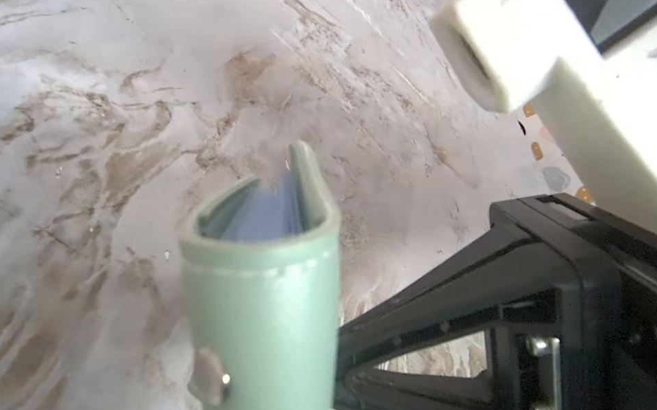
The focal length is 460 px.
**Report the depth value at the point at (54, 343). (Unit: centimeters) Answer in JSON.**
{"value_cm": 16.2}

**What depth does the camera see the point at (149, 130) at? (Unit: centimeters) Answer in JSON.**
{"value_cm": 23.3}

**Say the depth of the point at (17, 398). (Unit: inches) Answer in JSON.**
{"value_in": 5.8}

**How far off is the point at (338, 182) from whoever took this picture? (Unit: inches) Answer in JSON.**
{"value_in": 13.1}

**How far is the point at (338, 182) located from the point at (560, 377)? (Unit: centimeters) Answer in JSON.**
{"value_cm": 21.7}

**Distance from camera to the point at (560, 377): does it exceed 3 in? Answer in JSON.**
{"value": true}

